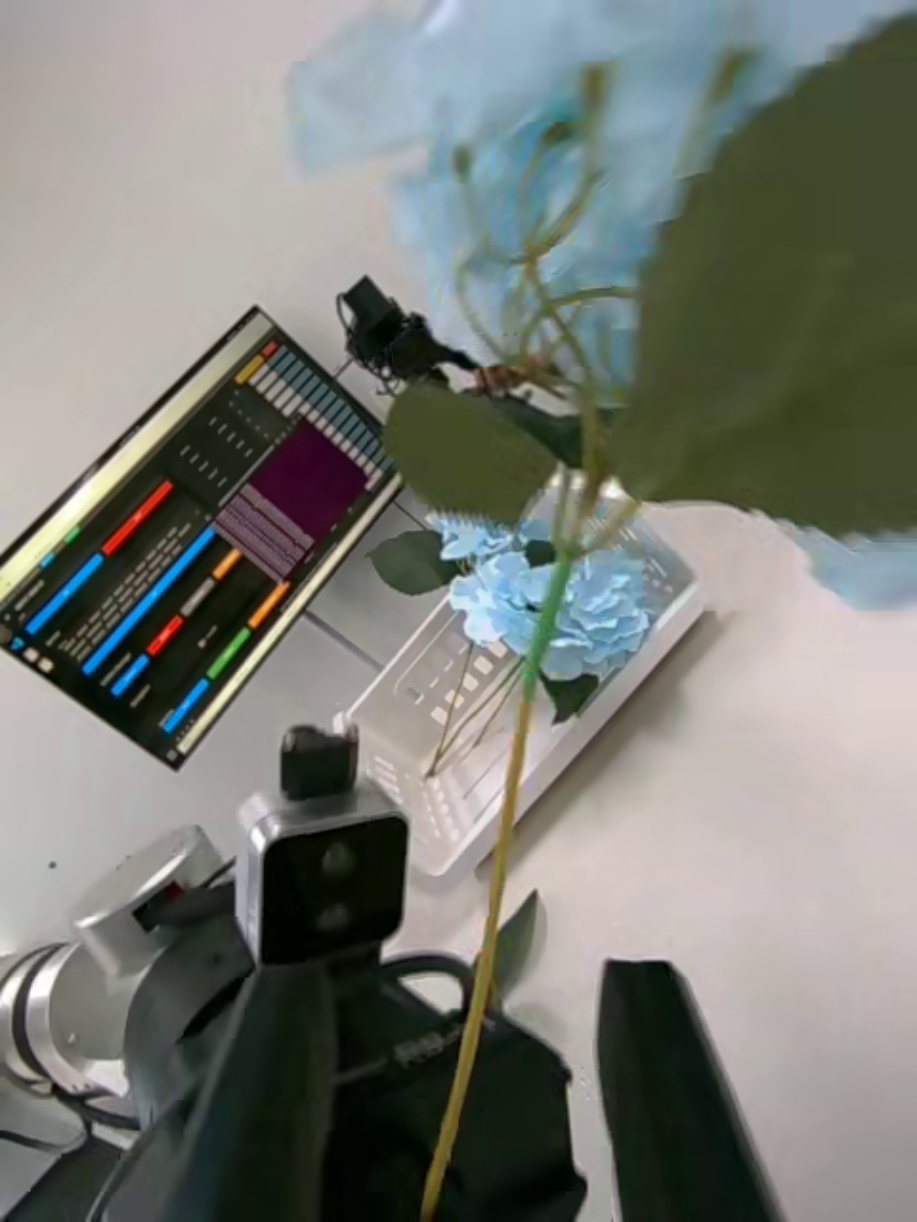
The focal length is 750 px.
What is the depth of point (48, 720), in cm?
238.7
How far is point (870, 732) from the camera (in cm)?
42.7
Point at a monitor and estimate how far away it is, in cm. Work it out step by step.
Position in the image: (193, 535)
Opposite edges: (65, 692), (324, 369)
Size in the image = √((324 − 65)² + (692 − 369)²) = 414 px
True size ≈ 108.0 cm
Depth = focal length × true size / size in the image = 750 × 108.0 / 414 = 195.7 cm
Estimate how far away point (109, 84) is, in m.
1.870
